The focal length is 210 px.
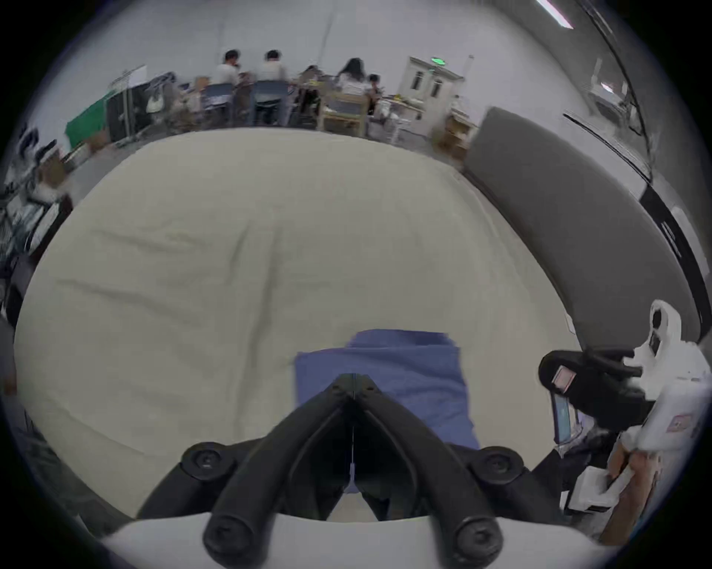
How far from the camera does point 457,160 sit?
4.013m

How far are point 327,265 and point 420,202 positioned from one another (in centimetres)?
43.1

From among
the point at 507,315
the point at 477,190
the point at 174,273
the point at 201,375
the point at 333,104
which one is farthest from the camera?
the point at 333,104

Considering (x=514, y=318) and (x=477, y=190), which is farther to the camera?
(x=477, y=190)

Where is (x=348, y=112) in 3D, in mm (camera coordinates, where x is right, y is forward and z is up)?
(-99, 2069, 2181)

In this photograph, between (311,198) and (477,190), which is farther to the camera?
(477,190)

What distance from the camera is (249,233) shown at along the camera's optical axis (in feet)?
1.241

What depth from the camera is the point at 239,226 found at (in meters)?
0.383

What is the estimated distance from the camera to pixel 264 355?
0.254 metres

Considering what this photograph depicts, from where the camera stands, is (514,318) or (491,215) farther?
(491,215)

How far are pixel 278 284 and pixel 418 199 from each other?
537mm

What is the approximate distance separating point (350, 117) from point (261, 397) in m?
2.964

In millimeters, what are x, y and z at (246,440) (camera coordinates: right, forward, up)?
(-129, 181, -182)

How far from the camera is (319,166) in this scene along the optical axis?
0.637 meters

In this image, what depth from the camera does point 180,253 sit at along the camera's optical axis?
30.7 cm

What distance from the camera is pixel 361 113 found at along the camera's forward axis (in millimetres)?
2122

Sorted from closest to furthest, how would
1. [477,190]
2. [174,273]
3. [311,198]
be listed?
[174,273] < [311,198] < [477,190]

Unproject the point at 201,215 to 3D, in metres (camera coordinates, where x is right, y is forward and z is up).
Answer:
(-0.351, 0.379, 0.159)

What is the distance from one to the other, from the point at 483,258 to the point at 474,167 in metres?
0.876

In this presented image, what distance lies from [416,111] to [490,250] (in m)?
2.755

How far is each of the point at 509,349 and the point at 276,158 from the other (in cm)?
88.7

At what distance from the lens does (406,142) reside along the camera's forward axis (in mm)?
3607

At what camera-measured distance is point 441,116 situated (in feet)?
14.637
